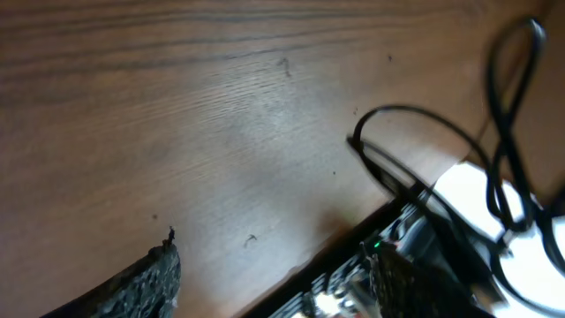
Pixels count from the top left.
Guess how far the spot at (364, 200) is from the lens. Roughly 43.0 centimetres.
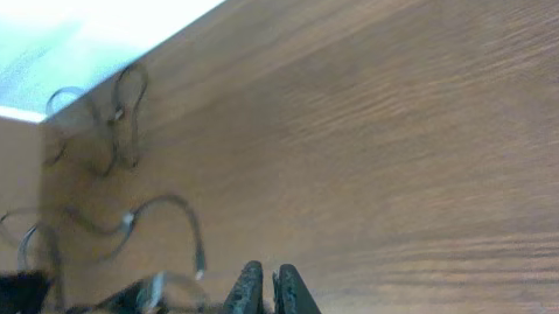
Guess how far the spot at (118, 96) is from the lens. Roughly 69.7 centimetres.
